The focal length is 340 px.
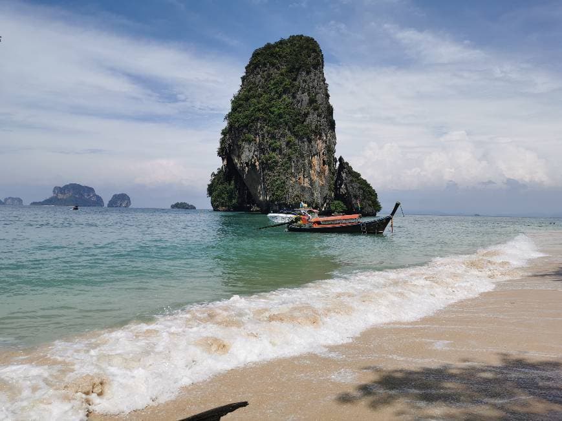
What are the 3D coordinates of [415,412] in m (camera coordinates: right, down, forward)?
(1.08, 1.63, 2.76)

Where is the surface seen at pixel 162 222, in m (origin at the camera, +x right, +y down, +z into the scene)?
(-15.24, 1.53, 44.30)

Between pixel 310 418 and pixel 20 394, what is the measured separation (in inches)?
104

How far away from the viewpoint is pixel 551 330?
4837mm

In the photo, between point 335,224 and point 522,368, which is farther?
point 335,224

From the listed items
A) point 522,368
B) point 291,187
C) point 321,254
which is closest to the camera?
point 522,368

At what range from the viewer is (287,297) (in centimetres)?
721

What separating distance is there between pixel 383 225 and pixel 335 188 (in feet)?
123

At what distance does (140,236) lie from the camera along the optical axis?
2256 cm

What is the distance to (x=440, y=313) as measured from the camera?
19.9 feet

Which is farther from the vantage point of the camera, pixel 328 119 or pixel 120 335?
pixel 328 119

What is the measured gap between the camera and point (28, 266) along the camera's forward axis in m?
11.1

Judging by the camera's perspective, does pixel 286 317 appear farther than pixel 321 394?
Yes

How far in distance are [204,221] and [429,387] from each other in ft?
145

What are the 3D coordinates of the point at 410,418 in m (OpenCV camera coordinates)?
(1.02, 1.63, 2.69)

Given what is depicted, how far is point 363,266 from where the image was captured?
12.2 meters

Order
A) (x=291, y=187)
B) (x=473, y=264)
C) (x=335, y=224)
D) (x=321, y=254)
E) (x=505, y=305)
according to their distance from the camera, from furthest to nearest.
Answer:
(x=291, y=187) → (x=335, y=224) → (x=321, y=254) → (x=473, y=264) → (x=505, y=305)

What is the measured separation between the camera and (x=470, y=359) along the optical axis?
12.5 feet

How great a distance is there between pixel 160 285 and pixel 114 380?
5.50 m

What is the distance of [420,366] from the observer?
3677 millimetres

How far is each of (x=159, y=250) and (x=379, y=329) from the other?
12.6m

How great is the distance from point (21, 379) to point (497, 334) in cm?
569

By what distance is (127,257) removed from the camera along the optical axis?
13451mm
